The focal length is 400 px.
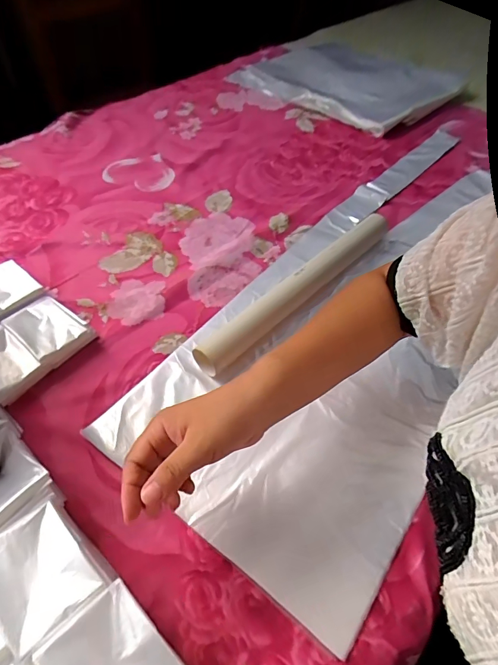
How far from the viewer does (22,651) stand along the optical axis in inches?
10.35

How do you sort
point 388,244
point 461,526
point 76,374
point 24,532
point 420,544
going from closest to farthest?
point 461,526
point 24,532
point 420,544
point 76,374
point 388,244

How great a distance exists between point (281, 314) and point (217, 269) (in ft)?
0.425

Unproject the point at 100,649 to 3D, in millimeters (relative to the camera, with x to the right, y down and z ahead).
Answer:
(-98, 209, 266)

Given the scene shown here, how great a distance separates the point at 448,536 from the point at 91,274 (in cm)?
50.7

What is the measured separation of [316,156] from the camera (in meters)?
0.775

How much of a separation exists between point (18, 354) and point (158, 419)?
236 millimetres

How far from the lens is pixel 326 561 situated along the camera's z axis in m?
0.353

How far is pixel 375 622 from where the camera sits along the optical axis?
1.091ft

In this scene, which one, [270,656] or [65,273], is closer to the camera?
[270,656]

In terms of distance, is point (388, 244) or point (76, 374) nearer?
point (76, 374)

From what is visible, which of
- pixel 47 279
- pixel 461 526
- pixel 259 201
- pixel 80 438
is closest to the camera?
pixel 461 526

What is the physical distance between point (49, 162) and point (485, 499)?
31.29 inches

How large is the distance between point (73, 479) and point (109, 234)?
1.208 ft

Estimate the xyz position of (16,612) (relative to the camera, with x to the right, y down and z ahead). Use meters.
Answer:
(-0.159, 0.191, 0.276)

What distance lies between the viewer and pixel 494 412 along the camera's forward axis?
26.6 centimetres

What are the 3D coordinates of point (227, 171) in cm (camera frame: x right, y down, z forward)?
(-3.9, -29.5, 74.0)

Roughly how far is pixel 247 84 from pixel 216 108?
4.44 inches

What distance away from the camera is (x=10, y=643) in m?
0.265

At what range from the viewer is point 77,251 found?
588 millimetres

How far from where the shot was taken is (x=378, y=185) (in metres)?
0.711

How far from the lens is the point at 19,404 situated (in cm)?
43.7
